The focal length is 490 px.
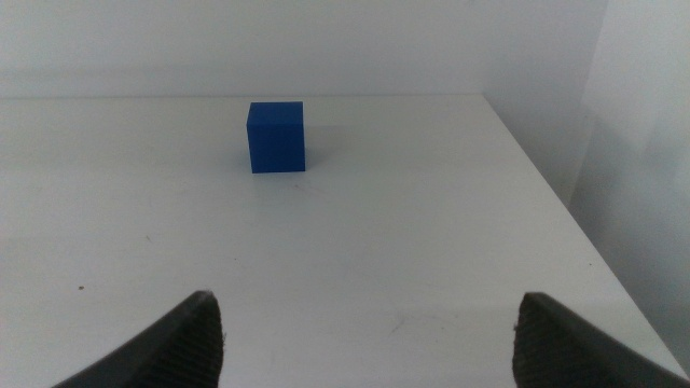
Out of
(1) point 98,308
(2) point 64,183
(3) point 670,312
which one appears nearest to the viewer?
(1) point 98,308

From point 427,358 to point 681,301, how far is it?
380mm

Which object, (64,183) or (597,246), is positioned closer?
(64,183)

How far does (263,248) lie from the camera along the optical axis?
0.375 m

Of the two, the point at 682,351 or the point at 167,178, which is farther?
the point at 682,351

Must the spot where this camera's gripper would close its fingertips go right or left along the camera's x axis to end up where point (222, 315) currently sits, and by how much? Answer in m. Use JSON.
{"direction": "left", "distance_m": 0.082}

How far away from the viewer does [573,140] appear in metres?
0.708

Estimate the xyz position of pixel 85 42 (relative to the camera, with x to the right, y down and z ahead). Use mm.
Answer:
(-309, -189, 600)

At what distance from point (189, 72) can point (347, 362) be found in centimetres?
47.0

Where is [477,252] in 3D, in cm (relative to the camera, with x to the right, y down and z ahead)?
(10.6, 4.3, 37.2)

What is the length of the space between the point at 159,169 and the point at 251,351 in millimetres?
252

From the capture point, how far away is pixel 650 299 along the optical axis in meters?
0.562

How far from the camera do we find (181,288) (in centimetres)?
33.7

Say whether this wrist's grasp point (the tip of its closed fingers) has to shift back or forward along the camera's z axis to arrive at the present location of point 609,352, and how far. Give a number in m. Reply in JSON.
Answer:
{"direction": "back", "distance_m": 0.033}

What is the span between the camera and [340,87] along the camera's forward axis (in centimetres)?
64.8

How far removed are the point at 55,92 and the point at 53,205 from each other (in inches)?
11.01

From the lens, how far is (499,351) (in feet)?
0.958

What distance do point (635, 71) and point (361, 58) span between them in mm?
321

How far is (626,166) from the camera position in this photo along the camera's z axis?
59.3 cm

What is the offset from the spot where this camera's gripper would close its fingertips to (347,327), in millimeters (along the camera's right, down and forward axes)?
(-1, 50, 189)

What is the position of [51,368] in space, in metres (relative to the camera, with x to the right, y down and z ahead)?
(-0.165, 0.099, 0.281)

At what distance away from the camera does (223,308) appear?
1.054ft

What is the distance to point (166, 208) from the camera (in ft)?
1.377

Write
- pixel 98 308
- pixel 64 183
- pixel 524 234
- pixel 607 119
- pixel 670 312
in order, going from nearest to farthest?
pixel 98 308, pixel 524 234, pixel 64 183, pixel 670 312, pixel 607 119

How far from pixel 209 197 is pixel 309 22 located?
0.936 feet

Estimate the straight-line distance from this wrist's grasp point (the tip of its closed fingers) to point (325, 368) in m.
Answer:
0.177

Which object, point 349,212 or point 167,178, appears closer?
point 349,212
